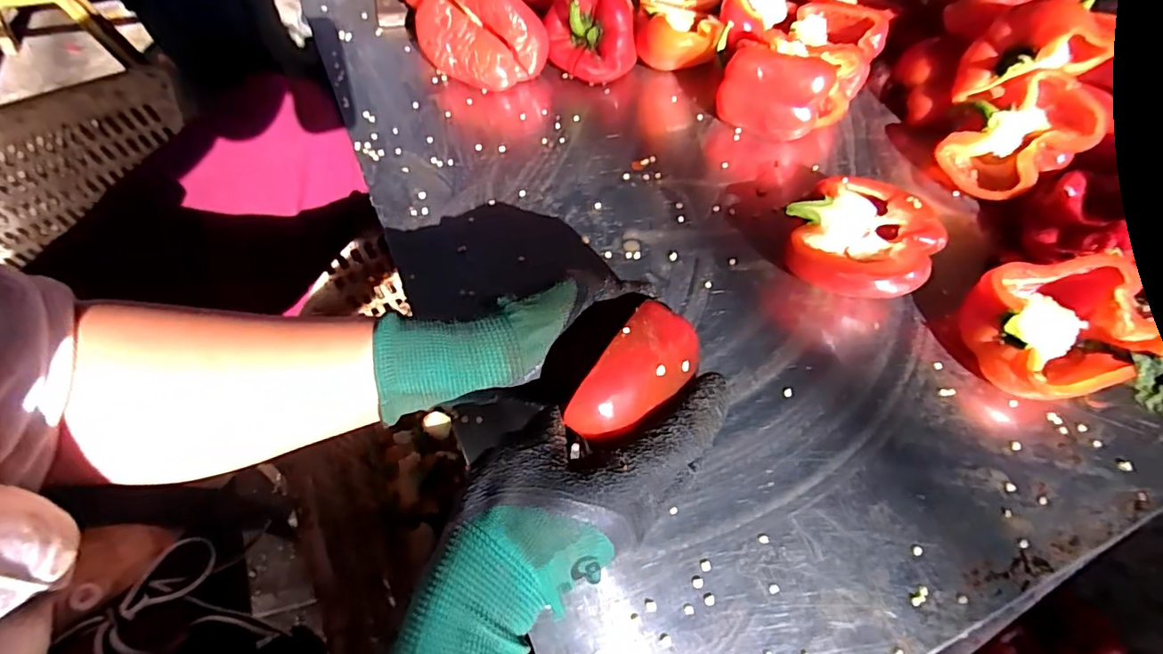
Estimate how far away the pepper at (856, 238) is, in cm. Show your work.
Edges: (787, 240), (947, 239)
Actual span ≈ 12.1 cm
Span in pixels = √((947 - 787)² + (240 - 239)²) = 160 px
Focal length ≈ 540 px
Distance from the camera = focal length × actual span / span in pixels = 540 × 12.1 / 160 = 40.8 cm
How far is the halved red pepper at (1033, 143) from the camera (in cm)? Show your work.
Edges: (953, 185), (1106, 93)
Actual span ≈ 14.8 cm
Span in pixels = √((1106 - 953)² + (185 - 93)²) = 179 px
Distance from the camera = focal length × actual span / span in pixels = 540 × 14.8 / 179 = 44.6 cm
